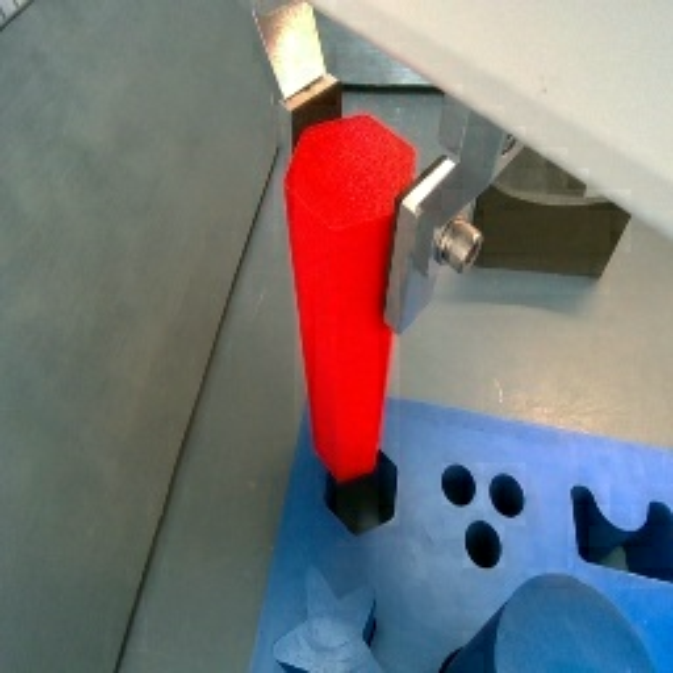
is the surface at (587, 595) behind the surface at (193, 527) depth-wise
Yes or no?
No

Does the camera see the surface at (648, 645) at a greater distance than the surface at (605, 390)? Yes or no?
No

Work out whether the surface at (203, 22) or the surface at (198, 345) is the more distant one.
surface at (203, 22)

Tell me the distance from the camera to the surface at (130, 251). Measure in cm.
31.0

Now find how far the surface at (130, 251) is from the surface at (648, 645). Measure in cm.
35.8

